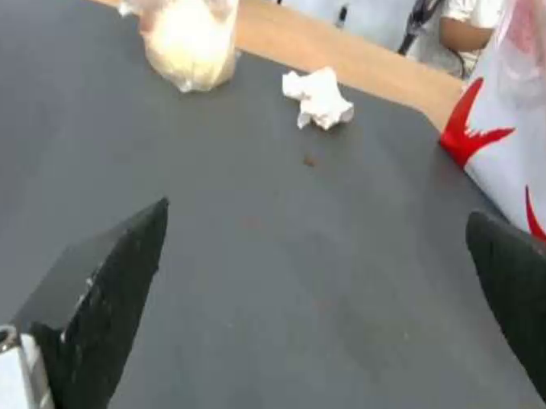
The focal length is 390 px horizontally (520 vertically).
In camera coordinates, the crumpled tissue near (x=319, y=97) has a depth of 437 mm.
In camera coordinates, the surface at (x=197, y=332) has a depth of 204 mm.
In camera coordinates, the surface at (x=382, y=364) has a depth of 232 mm.
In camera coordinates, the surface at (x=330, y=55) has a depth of 660 mm.
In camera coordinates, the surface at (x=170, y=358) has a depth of 189 mm.
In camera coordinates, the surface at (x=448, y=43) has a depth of 1968 mm.
